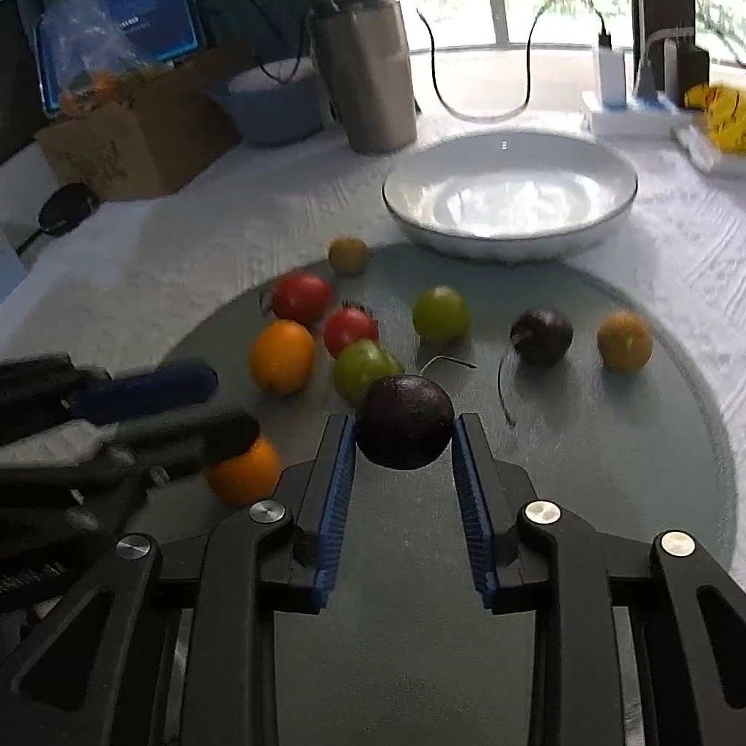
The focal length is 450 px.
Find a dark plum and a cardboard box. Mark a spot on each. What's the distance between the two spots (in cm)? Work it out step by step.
Dark plum: at (404, 423), depth ≈ 11.2 cm
Cardboard box: at (129, 135), depth ≈ 40.4 cm
Gap in the image plane ≈ 37.0 cm
Depth gap = 40.4 - 11.2 = 29.2 cm
Total distance = √(gap in the image plane² + depth gap²) = √(37.0² + 29.2²) = 47.1 cm
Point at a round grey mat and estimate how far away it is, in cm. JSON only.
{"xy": [664, 473], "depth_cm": 14.9}
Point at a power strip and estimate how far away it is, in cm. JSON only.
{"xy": [629, 114], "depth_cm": 36.3}
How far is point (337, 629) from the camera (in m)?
0.132
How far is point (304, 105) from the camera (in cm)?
46.3
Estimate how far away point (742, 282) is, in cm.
21.3
